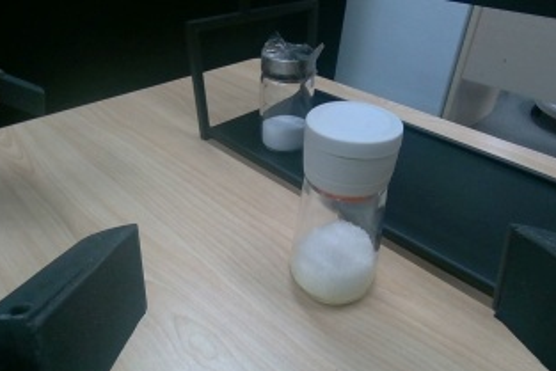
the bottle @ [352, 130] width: 54 mm.
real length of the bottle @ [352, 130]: 145 mm.
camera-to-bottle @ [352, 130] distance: 222 mm.
